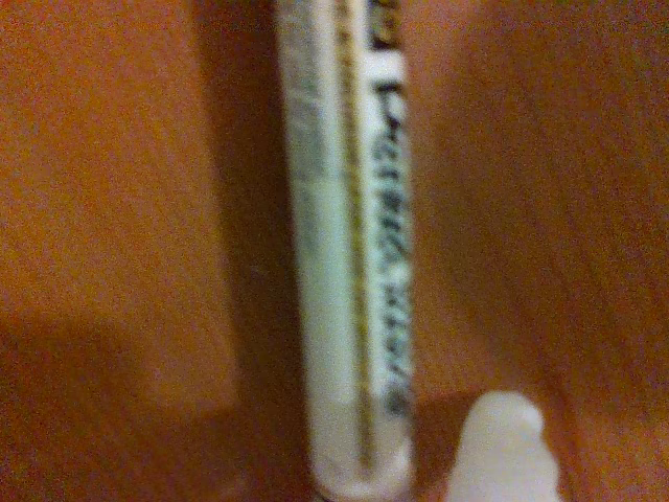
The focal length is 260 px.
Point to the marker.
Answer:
(349, 261)

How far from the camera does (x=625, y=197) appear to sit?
0.345ft
